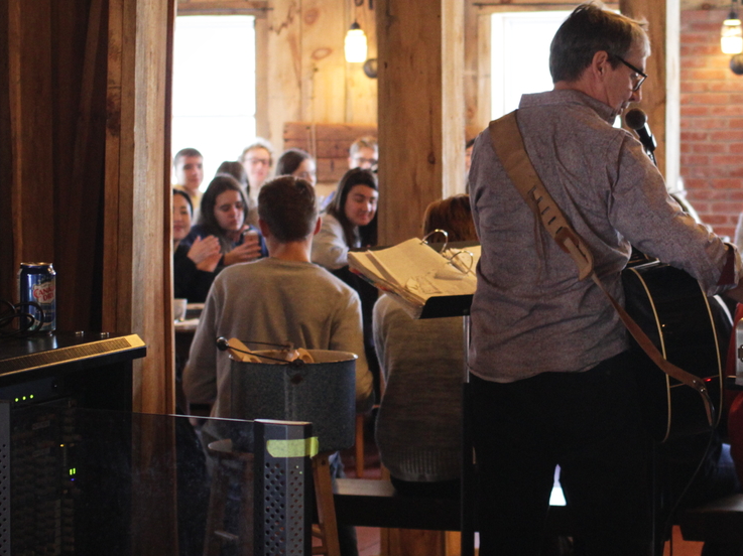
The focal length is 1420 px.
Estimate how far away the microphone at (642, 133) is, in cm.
327.5
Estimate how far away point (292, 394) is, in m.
2.951
